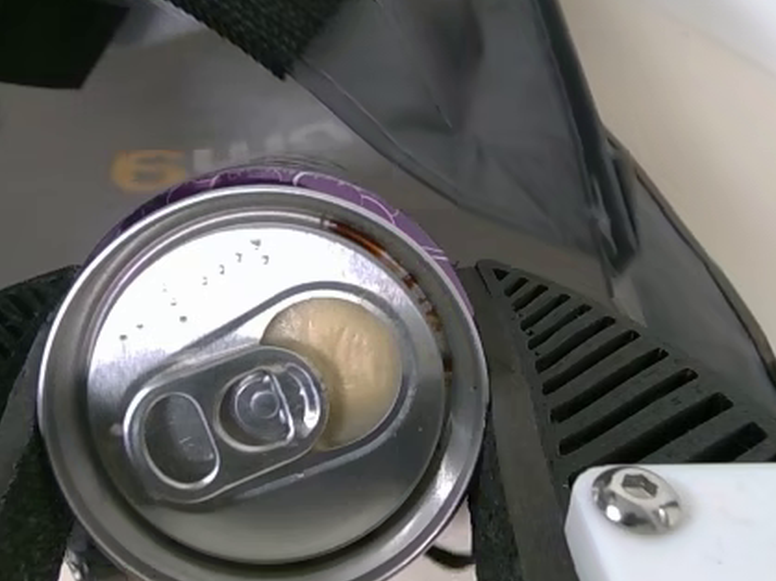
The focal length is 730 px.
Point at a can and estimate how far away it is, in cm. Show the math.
Location: (265, 391)
Edges: (49, 454), (473, 329)
Size in the image = sqrt((473 - 49)^2 + (454 - 329)^2) = 442 px
Actual size: about 5.5 cm
Distance from the camera = focal length * actual size / size in the image = 730 * 5.5 / 442 = 9.1 cm
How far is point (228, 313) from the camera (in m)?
0.092
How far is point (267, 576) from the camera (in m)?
0.090
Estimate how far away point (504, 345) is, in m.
0.097
